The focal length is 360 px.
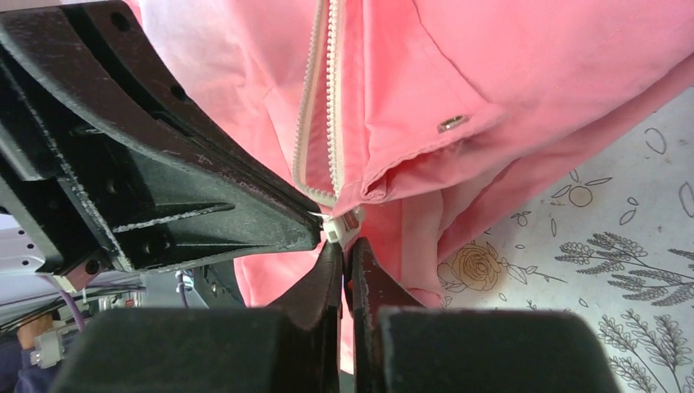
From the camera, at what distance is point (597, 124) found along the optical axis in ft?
0.478

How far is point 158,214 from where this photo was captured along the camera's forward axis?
0.141 meters

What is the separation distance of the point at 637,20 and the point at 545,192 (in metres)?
0.074

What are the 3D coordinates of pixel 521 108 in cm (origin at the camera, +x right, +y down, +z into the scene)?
(6.7, -3.6, 13.7)

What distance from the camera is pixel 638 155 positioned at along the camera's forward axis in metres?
0.139

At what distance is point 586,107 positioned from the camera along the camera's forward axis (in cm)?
13.0

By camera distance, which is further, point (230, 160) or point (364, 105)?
point (364, 105)

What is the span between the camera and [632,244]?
0.144m

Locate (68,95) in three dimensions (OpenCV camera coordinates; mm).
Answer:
(-89, -33, 111)

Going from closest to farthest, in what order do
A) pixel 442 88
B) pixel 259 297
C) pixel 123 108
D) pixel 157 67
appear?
pixel 123 108 → pixel 157 67 → pixel 442 88 → pixel 259 297

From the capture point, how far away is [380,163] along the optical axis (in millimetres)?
139

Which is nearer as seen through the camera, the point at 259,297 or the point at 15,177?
the point at 15,177

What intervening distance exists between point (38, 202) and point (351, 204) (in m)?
0.117

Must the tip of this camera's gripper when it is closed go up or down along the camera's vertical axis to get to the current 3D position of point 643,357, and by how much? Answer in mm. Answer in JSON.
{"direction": "down", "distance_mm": 47}

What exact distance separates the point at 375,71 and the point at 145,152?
4.22 inches

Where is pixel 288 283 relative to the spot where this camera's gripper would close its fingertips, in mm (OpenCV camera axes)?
(-46, 45, 119)

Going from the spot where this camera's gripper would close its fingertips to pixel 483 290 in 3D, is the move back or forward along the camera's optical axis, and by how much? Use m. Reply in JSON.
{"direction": "forward", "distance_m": 0.046}

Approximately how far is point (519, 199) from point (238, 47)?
0.289 metres

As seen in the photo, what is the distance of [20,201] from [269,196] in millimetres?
88

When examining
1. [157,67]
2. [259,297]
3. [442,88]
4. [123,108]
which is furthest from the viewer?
[259,297]

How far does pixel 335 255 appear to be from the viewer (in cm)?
11.9

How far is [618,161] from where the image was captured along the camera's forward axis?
145mm

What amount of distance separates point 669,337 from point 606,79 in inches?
4.12

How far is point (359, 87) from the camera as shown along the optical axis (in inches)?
6.67

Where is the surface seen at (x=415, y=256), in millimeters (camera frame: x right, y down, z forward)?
(32, 27, 173)

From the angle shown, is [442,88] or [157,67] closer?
[157,67]

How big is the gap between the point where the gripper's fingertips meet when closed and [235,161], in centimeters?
5.7
